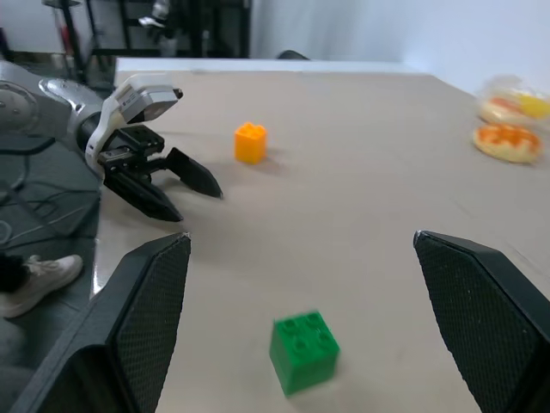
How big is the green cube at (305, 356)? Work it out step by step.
Actual size ≈ 4.5 cm
Edges: (291, 316), (316, 384)
Apparent size = √((316 - 291)² + (384 - 316)²) = 72 px
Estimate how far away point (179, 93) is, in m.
0.32
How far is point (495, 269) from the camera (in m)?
0.07
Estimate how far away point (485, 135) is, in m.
0.53
